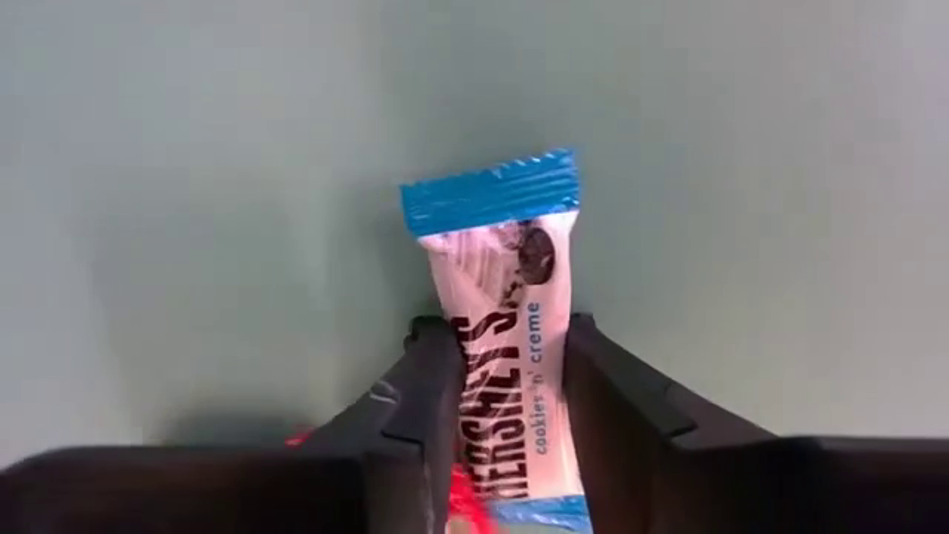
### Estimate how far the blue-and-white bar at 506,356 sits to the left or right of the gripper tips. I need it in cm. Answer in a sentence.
To be in line with the blue-and-white bar at 506,356, the fingertips should slide 0.4cm left.

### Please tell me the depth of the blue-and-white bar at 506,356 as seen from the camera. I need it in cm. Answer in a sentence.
The z-distance from the camera to the blue-and-white bar at 506,356 is 9.4cm.

